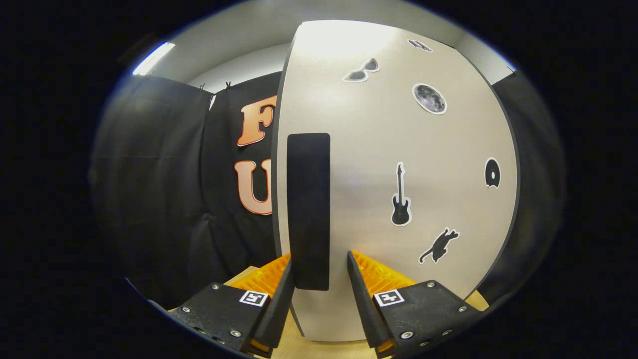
1. 0.81 in of clearance, enough for the black handle at pixel [308, 209]?
(a) Yes (b) No
(b)
2. At what distance from the camera does the shoe cabinet door at pixel [399, 150] appear?
(a) 15.7 in (b) 5.4 in (c) 11.0 in (d) 7.7 in
(b)
3. Let me know the depth of the black handle at pixel [308, 209].
(a) 1.7 in (b) 4.8 in (c) 1.0 in (d) 2.9 in
(b)
4. Estimate the real-world distance between the black handle at pixel [308, 209] and the shoe cabinet door at pixel [399, 150].
(a) 4.0 in (b) 0.9 in (c) 1.9 in
(a)
